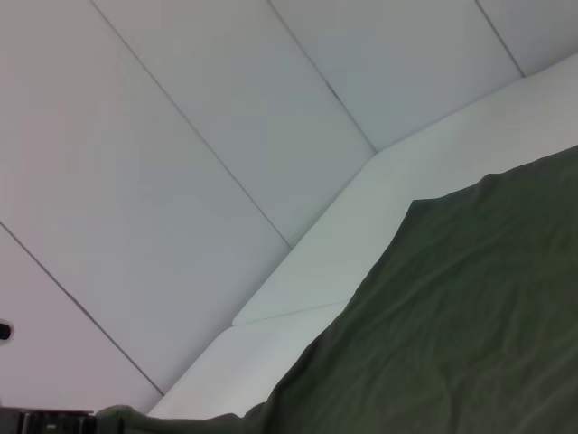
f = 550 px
Question: Which one's further back, pixel (31, 317) or pixel (347, 316)? Answer in JSON.
Answer: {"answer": "pixel (31, 317)"}

Question: Along the viewing direction, how far away is pixel (168, 38) (cm)? Answer in JSON.
Answer: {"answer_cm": 102.4}

Question: What's the distance to pixel (514, 277) from the camera position (cm)? Answer in JSON.
Answer: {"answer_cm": 49.1}

Question: Is distance camera to pixel (284, 41) smaller than 50 centimetres? Answer in JSON.
Answer: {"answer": false}

Question: Depth check: is pixel (123, 400) in front of pixel (416, 302) from the camera's point of view? Answer in JSON.
Answer: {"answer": false}

